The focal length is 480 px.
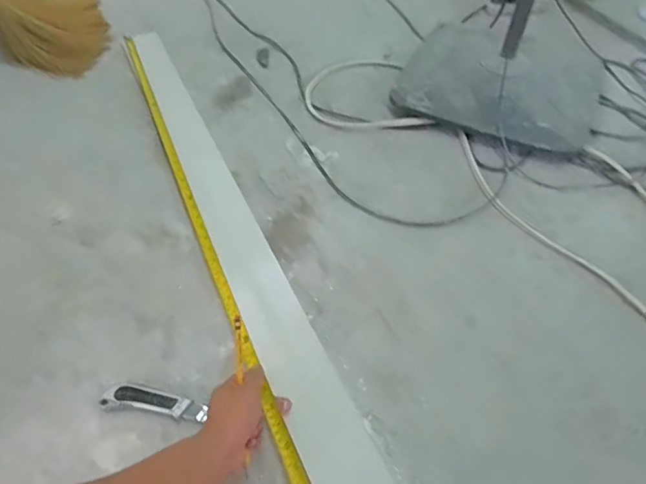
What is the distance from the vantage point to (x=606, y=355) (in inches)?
26.09

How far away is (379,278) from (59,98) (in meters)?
0.833

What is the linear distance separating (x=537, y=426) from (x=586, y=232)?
360 millimetres

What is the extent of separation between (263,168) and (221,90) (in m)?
0.276

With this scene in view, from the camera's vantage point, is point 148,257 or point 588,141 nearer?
point 148,257

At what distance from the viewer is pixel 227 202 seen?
81.8 cm

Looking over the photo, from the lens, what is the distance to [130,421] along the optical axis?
23.91 inches

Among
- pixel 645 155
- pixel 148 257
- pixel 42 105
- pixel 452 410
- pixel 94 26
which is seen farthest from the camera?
pixel 94 26

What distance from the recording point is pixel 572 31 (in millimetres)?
1143

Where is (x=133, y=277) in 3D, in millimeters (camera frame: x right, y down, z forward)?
(-297, 55, 747)

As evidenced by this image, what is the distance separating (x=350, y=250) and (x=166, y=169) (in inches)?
14.31

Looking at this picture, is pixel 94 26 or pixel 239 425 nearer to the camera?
pixel 239 425

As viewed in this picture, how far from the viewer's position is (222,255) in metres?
0.751

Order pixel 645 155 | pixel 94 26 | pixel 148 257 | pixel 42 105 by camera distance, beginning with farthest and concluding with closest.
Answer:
pixel 94 26 → pixel 42 105 → pixel 645 155 → pixel 148 257

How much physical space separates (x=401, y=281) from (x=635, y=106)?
0.700 metres

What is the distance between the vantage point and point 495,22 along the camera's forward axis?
3.776 feet

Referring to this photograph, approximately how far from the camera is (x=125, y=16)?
121.6 cm

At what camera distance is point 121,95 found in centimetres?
104.8

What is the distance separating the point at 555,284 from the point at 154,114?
0.805m

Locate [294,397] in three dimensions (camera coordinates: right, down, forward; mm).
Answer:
(-39, 211, 645)

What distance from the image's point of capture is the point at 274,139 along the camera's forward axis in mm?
945

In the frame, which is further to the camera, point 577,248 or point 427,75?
point 427,75

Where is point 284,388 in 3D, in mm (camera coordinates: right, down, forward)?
(-53, 201, 653)
